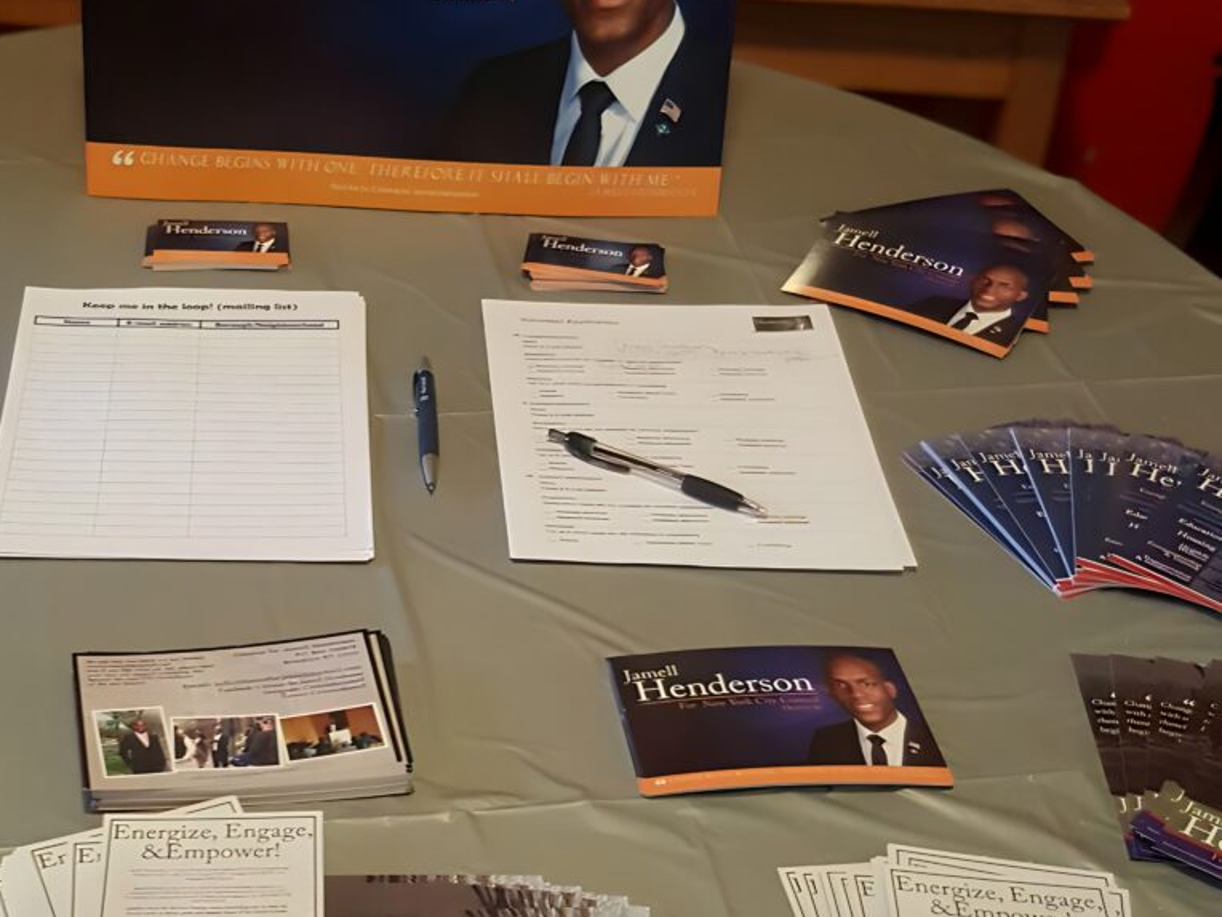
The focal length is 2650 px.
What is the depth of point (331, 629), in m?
1.460
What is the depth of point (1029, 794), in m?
1.392
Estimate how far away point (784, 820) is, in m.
1.373
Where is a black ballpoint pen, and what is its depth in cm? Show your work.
Pixel: (654, 472)
Edges: (546, 434), (765, 512)
Apparent span = √((765 - 546)² + (512 - 434)²) = 232 px
Actual span ≈ 13.9 cm
Distance from the camera = focal length × actual span / apparent span = 2650 × 13.9 / 232 = 158.8 cm
